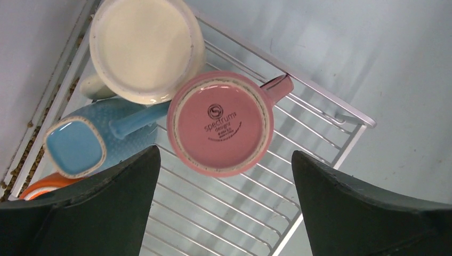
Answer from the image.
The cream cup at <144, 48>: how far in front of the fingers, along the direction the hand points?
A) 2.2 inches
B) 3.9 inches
B)
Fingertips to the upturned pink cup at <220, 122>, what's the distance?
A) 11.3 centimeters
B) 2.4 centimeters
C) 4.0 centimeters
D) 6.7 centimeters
C)
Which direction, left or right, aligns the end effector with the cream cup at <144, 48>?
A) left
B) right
A)
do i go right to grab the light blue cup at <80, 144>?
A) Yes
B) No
B)
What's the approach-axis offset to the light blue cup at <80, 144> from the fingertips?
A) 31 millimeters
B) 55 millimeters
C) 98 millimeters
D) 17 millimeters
A)
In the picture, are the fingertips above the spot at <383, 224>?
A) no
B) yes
B)
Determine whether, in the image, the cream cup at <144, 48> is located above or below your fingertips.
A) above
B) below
A)
